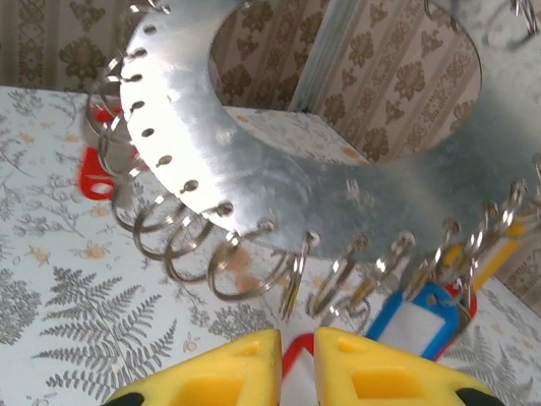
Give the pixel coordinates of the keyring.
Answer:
(301, 155)

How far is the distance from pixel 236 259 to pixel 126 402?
0.361m

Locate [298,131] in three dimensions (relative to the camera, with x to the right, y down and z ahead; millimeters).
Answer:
(54, -135, 754)

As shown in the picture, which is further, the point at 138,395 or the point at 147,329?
the point at 147,329

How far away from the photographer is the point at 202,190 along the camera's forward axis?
0.102 metres

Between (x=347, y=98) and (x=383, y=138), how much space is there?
13.3cm

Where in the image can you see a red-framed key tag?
(298, 384)

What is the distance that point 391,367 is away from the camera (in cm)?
7.0

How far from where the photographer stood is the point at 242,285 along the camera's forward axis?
1.301 ft

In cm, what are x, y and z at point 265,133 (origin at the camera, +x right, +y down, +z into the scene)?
(-0.7, -12.1, 69.7)

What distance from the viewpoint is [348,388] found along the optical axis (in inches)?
2.52

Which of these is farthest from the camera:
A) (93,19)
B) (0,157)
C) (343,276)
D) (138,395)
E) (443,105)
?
(443,105)

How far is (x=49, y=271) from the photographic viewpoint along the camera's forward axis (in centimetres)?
34.0

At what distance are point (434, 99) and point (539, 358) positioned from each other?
42.6cm

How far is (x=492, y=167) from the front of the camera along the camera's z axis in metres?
0.100

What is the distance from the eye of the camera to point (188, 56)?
0.126 m

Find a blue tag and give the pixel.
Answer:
(413,320)

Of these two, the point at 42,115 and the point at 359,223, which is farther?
the point at 42,115

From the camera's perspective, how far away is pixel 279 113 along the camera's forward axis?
0.793 m

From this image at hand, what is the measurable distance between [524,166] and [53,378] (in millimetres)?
304
